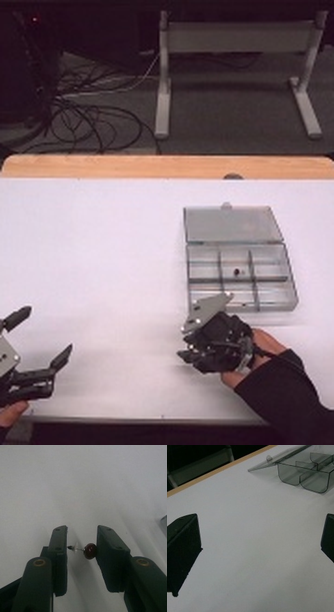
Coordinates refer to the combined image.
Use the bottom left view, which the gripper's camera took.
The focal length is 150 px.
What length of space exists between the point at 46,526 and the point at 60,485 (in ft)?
0.140

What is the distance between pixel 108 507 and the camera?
0.144 m

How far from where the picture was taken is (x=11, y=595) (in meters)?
0.059

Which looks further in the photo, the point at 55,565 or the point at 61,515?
the point at 61,515

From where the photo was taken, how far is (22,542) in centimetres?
12.3

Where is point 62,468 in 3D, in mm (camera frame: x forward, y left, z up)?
(151, 22, 61)

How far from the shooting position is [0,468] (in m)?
0.142

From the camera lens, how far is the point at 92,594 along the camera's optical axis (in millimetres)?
119

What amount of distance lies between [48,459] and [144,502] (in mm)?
103

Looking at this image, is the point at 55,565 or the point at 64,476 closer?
the point at 55,565

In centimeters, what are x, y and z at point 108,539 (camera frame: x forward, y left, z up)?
(7.9, -1.3, -0.6)

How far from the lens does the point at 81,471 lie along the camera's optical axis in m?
0.152

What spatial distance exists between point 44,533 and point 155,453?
0.143m

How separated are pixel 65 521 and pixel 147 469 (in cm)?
10.1

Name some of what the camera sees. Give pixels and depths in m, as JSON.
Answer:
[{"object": "dark red bead", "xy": [90, 551], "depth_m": 0.091}]

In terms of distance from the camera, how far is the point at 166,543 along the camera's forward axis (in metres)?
0.140

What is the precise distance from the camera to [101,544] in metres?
0.087
